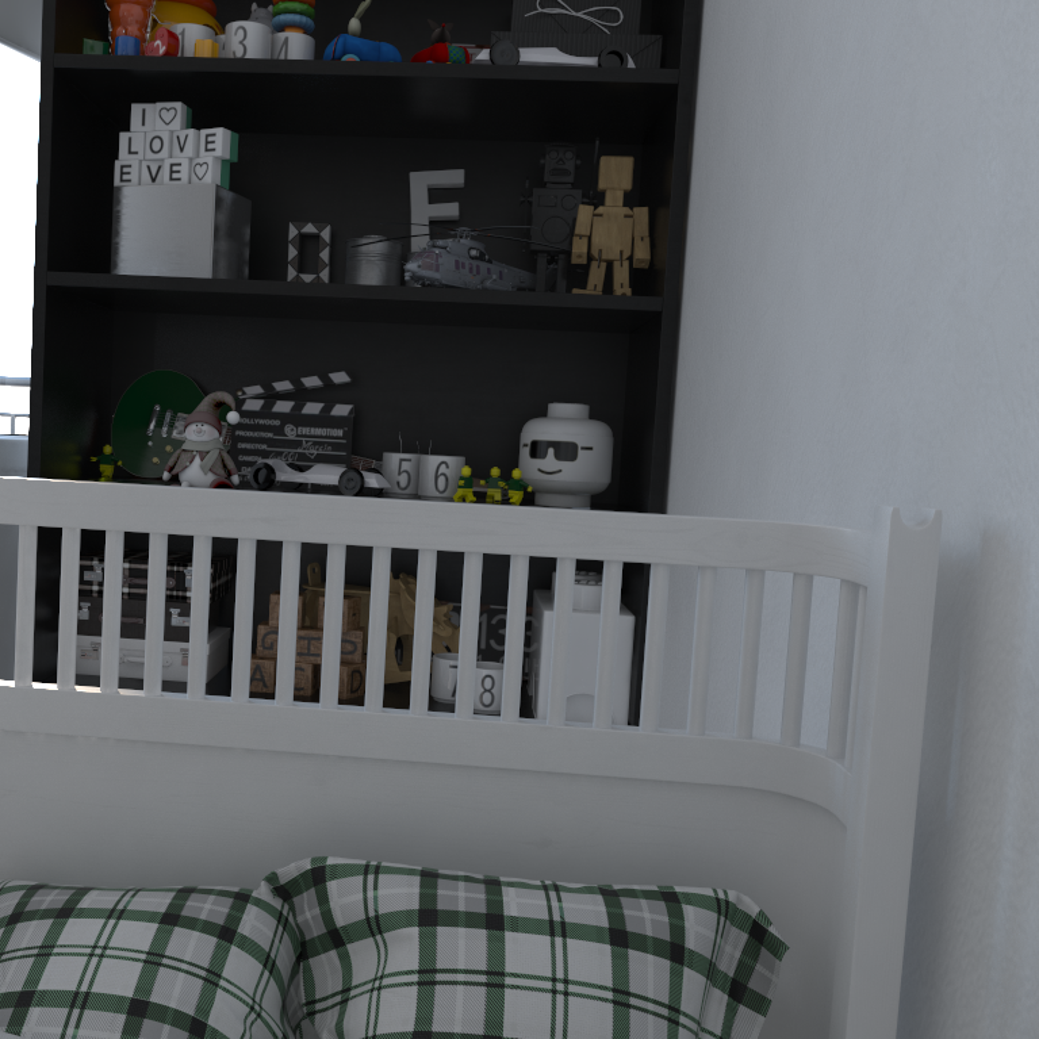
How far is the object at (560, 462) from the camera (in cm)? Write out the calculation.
Edges: (565, 403), (565, 507)
Real size ≈ 16.0 cm
Size in pixels = 507 - 403 = 104 px
Focal length ≈ 1200 px
Distance = focal length × real size / size in pixels = 1200 × 16.0 / 104 = 184.6 cm
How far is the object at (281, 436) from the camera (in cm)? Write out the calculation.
Edges: (225, 436), (351, 436)
Real size ≈ 20.8 cm
Size in pixels = 351 - 225 = 126 px
Distance = focal length × real size / size in pixels = 1200 × 20.8 / 126 = 198.1 cm
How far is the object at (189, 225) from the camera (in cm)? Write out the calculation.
Edges: (111, 231), (249, 231)
Real size ≈ 20.9 cm
Size in pixels = 249 - 111 = 138 px
Distance = focal length × real size / size in pixels = 1200 × 20.9 / 138 = 181.7 cm
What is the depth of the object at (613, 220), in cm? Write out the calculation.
Edges: (615, 155), (615, 295)
Real size ≈ 20.7 cm
Size in pixels = 295 - 155 = 140 px
Distance = focal length × real size / size in pixels = 1200 × 20.7 / 140 = 177.4 cm
